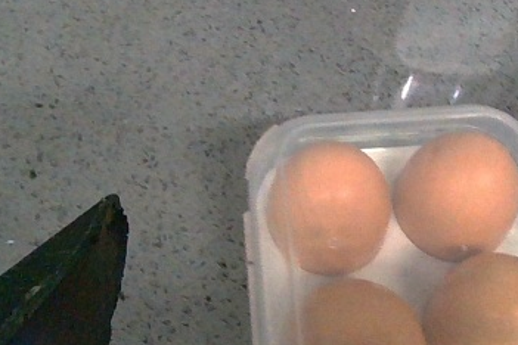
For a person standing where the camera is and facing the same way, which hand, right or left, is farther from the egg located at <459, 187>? Left
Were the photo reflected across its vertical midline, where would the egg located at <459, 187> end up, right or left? Left
